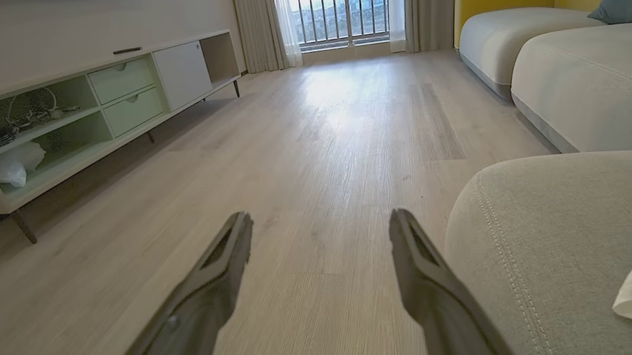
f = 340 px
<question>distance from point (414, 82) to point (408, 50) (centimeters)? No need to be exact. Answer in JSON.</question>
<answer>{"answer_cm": 128}</answer>
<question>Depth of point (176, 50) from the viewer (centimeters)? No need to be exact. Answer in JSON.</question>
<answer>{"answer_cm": 189}</answer>
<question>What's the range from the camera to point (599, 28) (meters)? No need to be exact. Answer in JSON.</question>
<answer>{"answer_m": 1.20}</answer>
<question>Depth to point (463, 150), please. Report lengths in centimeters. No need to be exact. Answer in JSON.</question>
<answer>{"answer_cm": 130}</answer>
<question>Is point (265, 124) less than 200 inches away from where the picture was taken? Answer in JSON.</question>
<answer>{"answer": true}</answer>
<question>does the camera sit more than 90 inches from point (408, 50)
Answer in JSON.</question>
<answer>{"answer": true}</answer>
